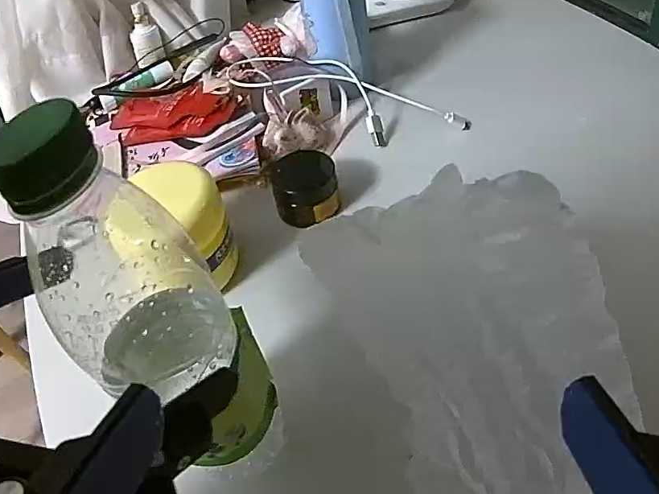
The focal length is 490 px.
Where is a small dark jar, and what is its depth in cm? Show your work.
Pixel: (306, 188)
Endpoints: (273, 199), (337, 177)
Size in pixels = sqrt((337 - 273)**2 + (199 - 177)**2) = 68 px
Actual size ~ 5.1 cm
Distance from the camera = focal length * actual size / size in pixels = 490 * 5.1 / 68 = 36.8 cm
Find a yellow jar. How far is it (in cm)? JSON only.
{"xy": [195, 212], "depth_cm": 29.5}
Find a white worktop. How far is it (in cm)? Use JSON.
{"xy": [566, 108], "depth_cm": 46.5}
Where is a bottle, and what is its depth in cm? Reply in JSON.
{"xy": [130, 285], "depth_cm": 13.5}
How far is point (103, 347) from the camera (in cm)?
13.7
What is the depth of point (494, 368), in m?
0.23
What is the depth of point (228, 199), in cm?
41.1
